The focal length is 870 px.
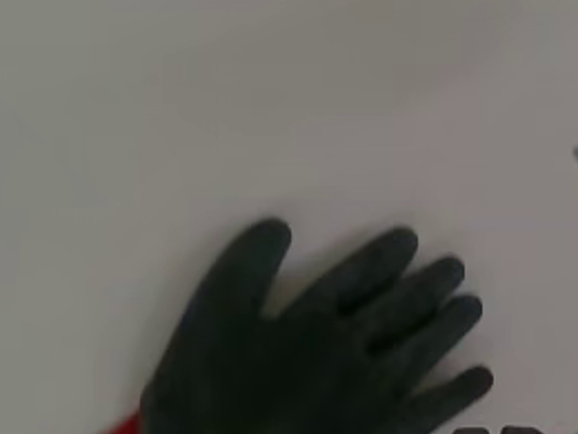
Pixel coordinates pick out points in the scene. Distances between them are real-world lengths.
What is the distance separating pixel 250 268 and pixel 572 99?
0.241 metres

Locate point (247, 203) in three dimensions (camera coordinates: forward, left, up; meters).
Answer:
(0.474, 0.021, 0.006)

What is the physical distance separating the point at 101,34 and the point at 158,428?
0.731ft

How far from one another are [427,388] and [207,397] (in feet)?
0.393

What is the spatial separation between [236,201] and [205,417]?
123 mm

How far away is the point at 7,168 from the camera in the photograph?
0.463 m

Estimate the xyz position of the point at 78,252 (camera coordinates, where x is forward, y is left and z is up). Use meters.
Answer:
(0.450, 0.104, -0.019)

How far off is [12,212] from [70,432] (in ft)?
0.378

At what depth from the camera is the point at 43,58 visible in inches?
19.31

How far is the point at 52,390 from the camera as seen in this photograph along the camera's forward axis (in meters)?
0.421

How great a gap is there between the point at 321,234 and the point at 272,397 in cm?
10.3

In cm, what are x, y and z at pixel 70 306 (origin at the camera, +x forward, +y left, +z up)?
(43.9, 10.6, -4.5)

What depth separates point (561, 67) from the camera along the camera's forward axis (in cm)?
54.4

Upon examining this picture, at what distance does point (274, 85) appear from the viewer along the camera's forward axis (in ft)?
1.659

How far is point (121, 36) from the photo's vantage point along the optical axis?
503 mm

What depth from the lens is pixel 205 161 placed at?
1.578 feet

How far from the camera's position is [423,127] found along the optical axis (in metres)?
0.510

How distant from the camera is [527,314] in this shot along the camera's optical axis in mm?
476
